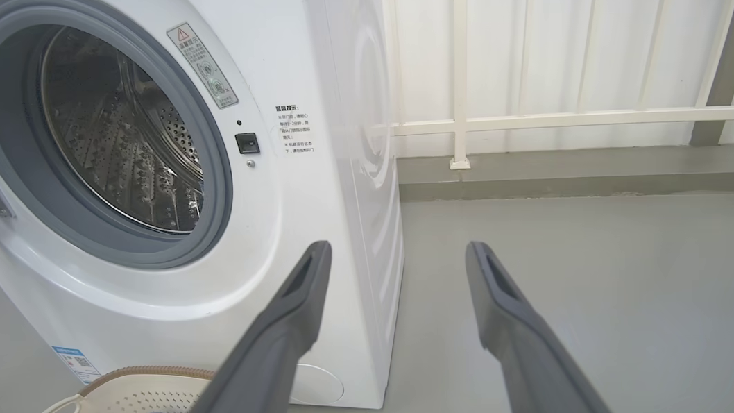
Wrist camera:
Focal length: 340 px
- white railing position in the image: <567, 117>
